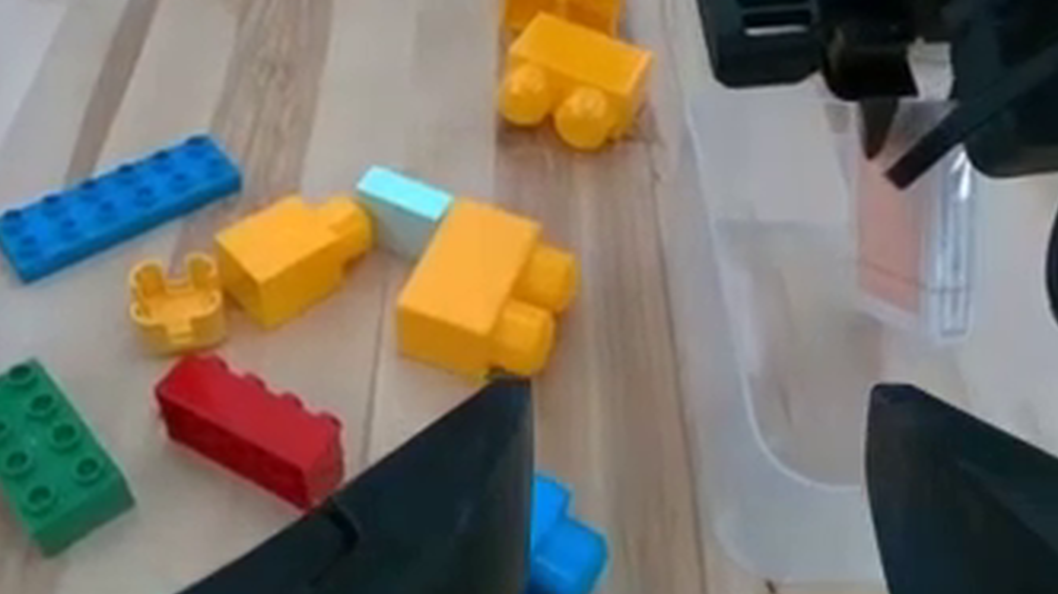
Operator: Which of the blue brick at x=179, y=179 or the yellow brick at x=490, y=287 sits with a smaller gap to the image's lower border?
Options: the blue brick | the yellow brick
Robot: the yellow brick
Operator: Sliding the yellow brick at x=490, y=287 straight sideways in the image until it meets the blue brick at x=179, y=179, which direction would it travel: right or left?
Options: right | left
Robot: left
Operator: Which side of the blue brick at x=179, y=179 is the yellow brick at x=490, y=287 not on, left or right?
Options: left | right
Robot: left
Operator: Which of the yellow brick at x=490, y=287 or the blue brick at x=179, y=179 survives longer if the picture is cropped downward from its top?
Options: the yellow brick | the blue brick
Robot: the yellow brick
